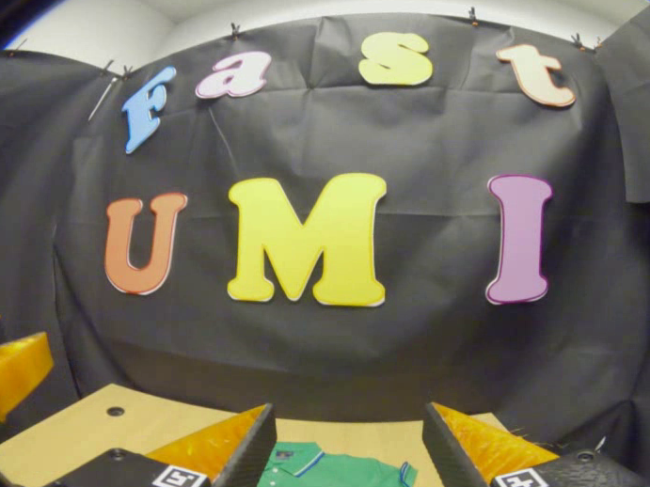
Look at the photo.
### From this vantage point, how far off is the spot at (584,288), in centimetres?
51.7 centimetres

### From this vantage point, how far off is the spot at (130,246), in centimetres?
71.8 centimetres

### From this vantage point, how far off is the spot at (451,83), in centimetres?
68.0 centimetres

